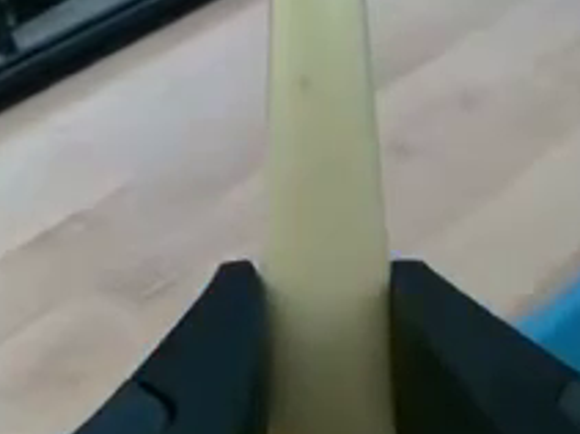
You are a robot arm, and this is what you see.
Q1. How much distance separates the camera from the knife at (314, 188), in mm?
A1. 96 mm

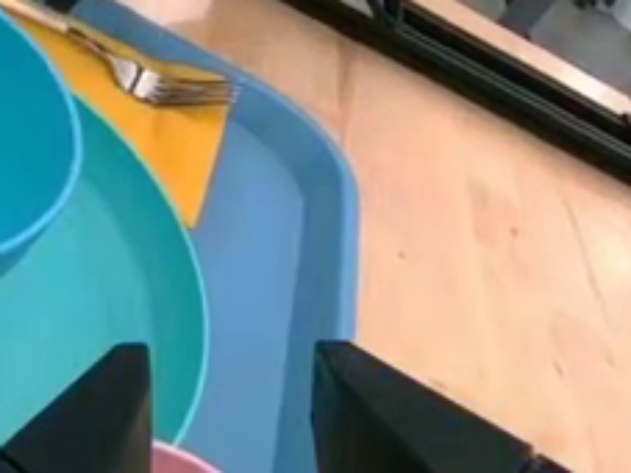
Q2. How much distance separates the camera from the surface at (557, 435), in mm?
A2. 465 mm

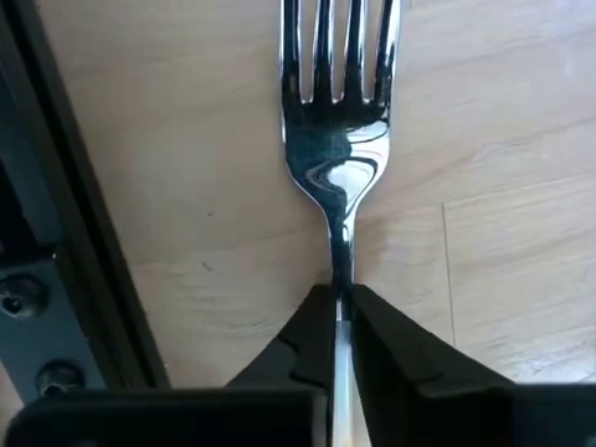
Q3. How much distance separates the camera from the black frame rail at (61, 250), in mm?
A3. 86 mm

